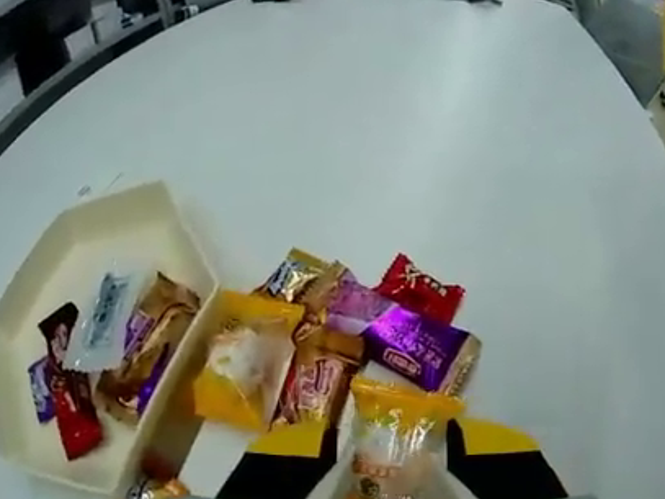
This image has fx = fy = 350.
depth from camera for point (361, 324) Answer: about 16.0cm
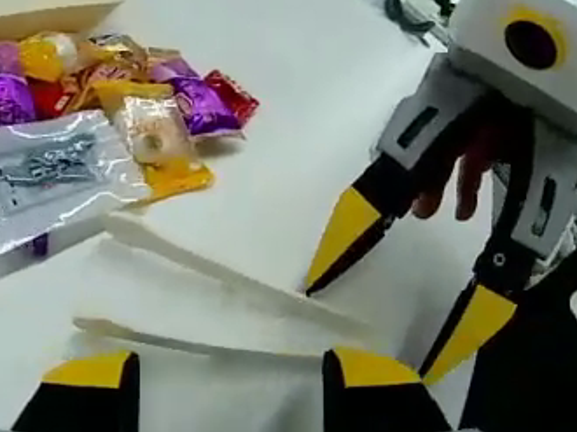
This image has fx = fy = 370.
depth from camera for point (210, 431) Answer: about 11.9cm
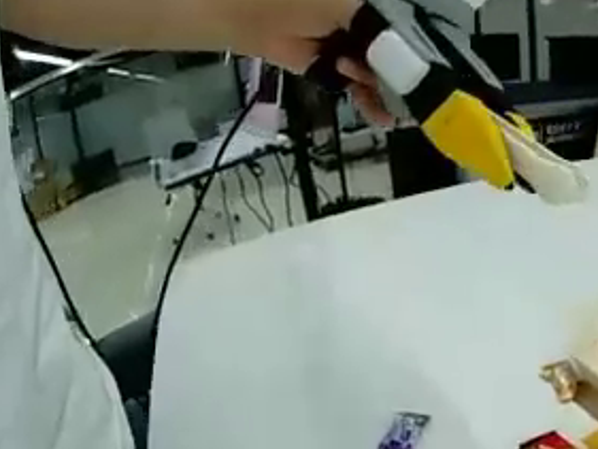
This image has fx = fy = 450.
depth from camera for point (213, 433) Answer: about 35.0cm
